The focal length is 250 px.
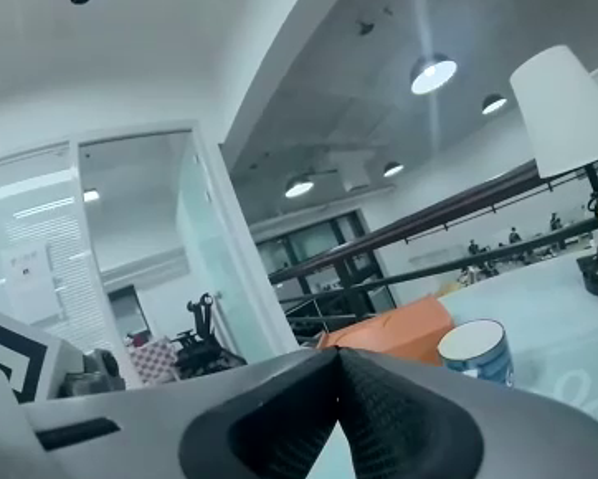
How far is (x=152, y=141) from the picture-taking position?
6.245ft

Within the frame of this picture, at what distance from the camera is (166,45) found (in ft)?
6.02

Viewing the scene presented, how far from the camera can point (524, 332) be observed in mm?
274

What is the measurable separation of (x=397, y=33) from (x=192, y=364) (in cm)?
508.4

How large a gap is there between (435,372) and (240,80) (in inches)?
74.73

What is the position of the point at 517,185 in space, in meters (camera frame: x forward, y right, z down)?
(0.537, 0.617, -0.153)

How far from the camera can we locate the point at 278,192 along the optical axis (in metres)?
5.19

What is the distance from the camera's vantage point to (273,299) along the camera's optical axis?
182.4cm

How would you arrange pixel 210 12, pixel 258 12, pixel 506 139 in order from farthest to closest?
pixel 506 139
pixel 210 12
pixel 258 12

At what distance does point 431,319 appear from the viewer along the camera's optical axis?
0.35 meters

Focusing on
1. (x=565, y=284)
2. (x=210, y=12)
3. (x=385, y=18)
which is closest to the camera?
(x=565, y=284)

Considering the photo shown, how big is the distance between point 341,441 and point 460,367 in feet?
0.65

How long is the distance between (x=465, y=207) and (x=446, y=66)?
2012 millimetres

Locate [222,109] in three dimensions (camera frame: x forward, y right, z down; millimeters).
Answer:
(1883, -646, -1035)

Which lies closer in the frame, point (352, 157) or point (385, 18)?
point (385, 18)

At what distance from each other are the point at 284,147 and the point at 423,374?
15.259ft

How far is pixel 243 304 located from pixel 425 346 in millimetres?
1742

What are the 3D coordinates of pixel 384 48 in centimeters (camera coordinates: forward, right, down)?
(263.9, 102.9, -251.3)

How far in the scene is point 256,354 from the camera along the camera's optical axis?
2.08m

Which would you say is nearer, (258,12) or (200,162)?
(258,12)

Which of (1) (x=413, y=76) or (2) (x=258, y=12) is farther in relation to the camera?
(1) (x=413, y=76)

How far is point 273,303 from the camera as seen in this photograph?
1818 millimetres

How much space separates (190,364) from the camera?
125.22 inches
